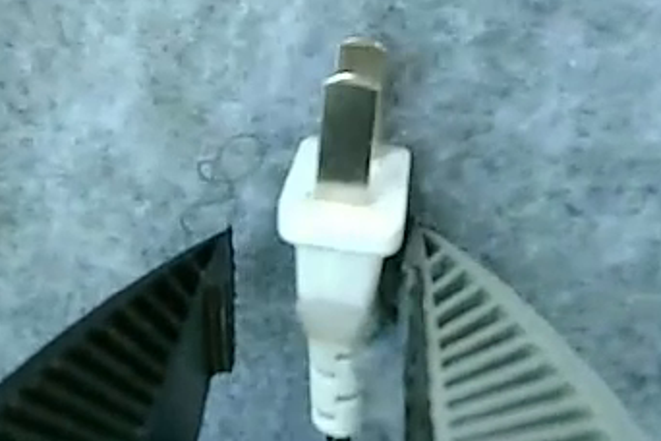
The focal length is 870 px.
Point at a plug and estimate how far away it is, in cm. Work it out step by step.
Pixel: (348, 180)
Edges: (309, 356), (380, 47)
Apparent size = sqrt((380 - 309)**2 + (356 - 47)**2) = 317 px
Actual size ~ 4.9 cm
Depth = focal length * actual size / apparent size = 870 * 4.9 / 317 = 13.4 cm
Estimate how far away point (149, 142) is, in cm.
14.9
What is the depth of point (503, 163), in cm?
14.0
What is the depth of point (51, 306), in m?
0.16
